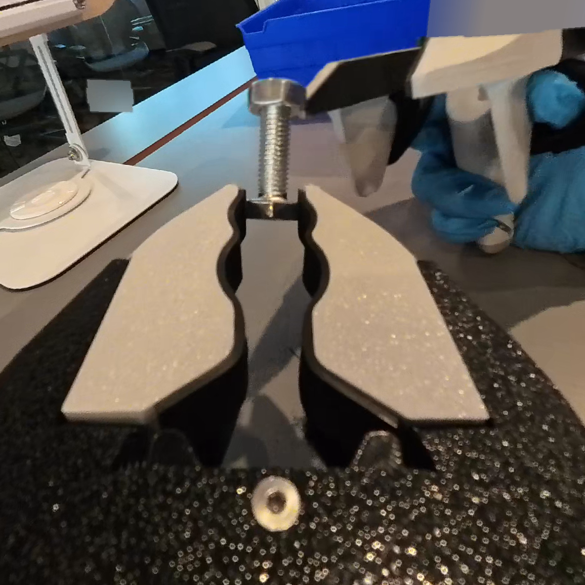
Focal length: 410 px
1. Tell me how far into the scene the blue bin seen at (322, 29) sits, measured from the camera.
351 mm
2. Out of the spot at pixel (508, 168) and the hex nut seen at (277, 96), which one is the farther away?
The spot at pixel (508, 168)
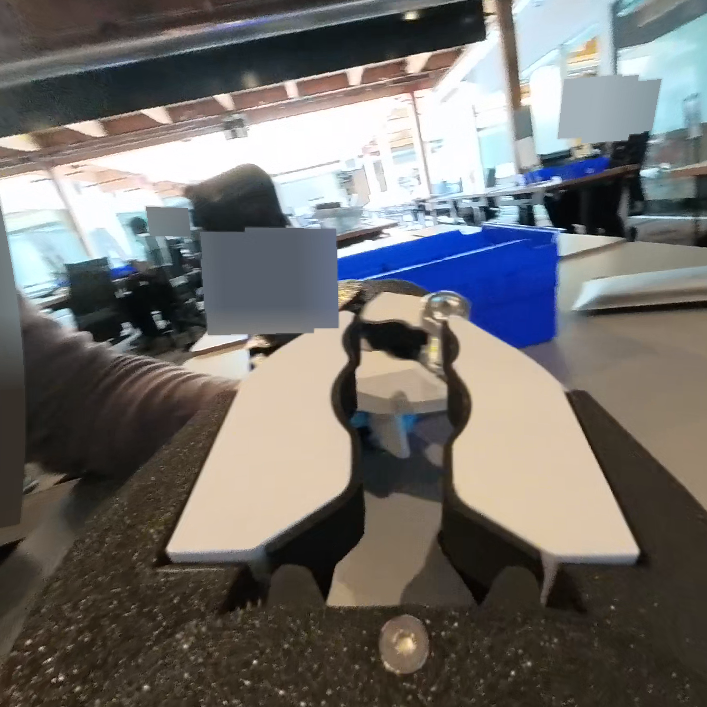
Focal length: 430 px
3. Tell me how far into the scene the spot at pixel (107, 413) sits, measured from the camera.
359 mm
4. Out of the spot at pixel (26, 245) and the spot at pixel (341, 494), which one is the farther away?
The spot at pixel (26, 245)
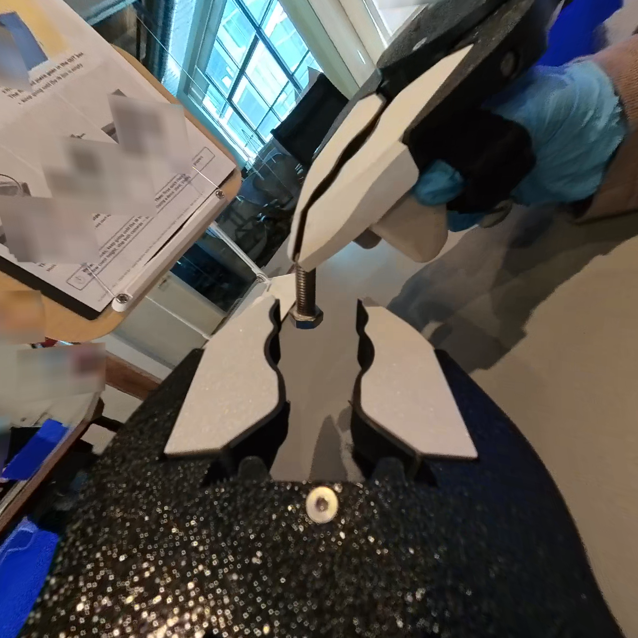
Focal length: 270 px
5. Tell me how far into the scene the threaded steel bolt seen at (305, 288) sits, measured from the camera.
124 mm
6. Out of the spot at pixel (3, 358) and the spot at pixel (274, 474), which one is the farther away?
The spot at pixel (3, 358)
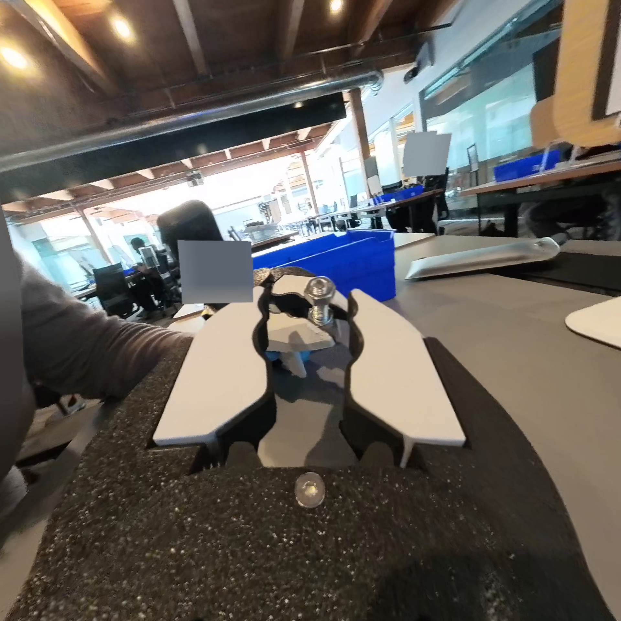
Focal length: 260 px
7. Tell me how far into the scene the spot at pixel (16, 33) sits, measured from the camera.
2651 mm
8. Out of the bolt seen at (319, 302) and the blue bin seen at (339, 262), which one is the farther away?
The blue bin
